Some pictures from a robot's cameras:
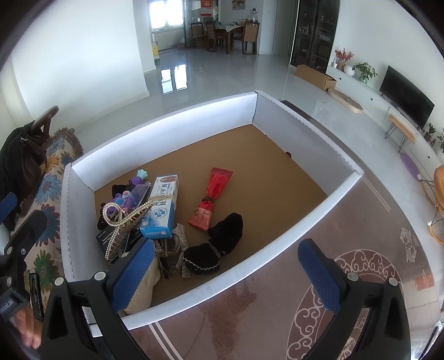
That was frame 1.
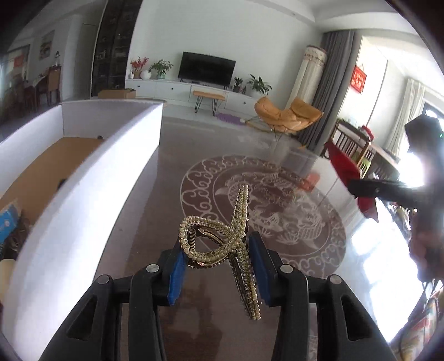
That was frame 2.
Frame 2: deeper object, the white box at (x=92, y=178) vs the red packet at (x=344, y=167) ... The red packet.
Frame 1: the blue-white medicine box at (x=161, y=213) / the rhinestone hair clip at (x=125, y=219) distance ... 5.5 centimeters.
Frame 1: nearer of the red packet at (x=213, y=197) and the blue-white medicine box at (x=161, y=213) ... The blue-white medicine box.
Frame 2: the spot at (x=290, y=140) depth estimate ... 245.4 centimeters.
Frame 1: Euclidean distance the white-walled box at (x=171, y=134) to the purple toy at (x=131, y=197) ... 15.5 centimeters.
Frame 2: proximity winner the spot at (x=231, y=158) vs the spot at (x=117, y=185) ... The spot at (x=117, y=185).
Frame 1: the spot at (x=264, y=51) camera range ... 294.8 centimeters.
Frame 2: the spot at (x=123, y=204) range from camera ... 20.8 centimeters.
